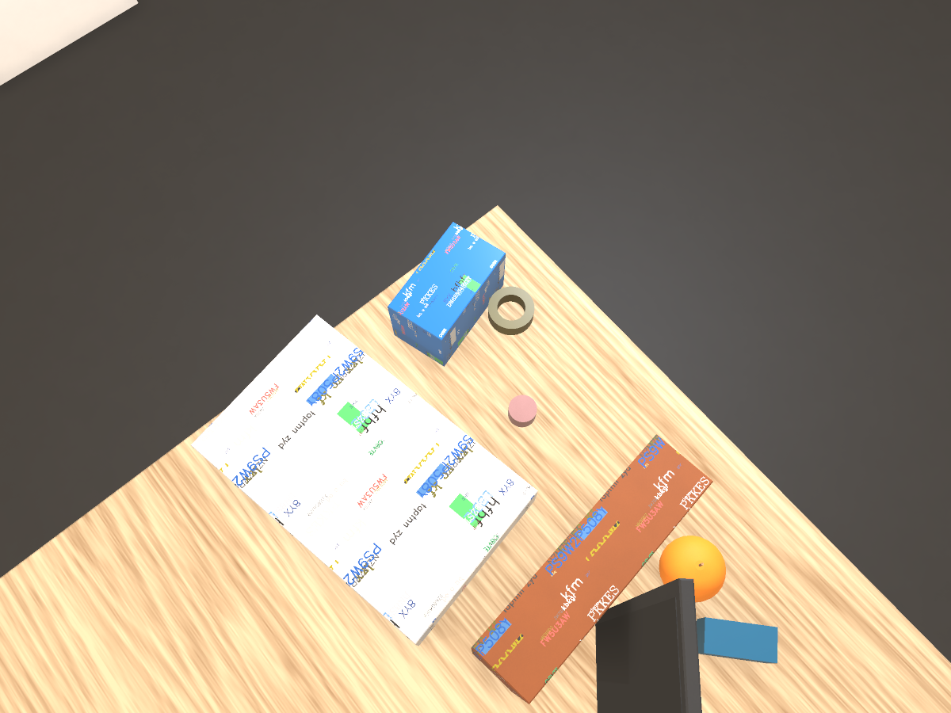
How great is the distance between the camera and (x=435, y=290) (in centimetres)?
87.1

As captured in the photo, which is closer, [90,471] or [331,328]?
[331,328]

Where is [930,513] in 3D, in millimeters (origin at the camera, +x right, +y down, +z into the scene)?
(846, 292, 1532)

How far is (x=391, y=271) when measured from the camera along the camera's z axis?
170.9 cm

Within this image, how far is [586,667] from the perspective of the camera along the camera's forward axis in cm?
81.6

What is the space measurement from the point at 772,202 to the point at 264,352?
43.77 inches

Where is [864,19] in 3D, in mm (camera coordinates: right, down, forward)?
(915, -794, 1940)

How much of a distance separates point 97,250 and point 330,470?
1155 millimetres

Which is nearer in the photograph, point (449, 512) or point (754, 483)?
point (449, 512)

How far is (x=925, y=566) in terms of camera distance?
1499 mm

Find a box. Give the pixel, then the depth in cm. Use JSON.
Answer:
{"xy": [447, 293], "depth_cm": 87.0}

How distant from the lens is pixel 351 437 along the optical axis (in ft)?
2.762

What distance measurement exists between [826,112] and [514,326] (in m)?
1.292

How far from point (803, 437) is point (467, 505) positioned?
998 millimetres

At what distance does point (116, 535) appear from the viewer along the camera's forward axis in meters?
0.861

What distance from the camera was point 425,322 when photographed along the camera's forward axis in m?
0.859

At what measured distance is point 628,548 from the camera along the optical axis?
0.579 m
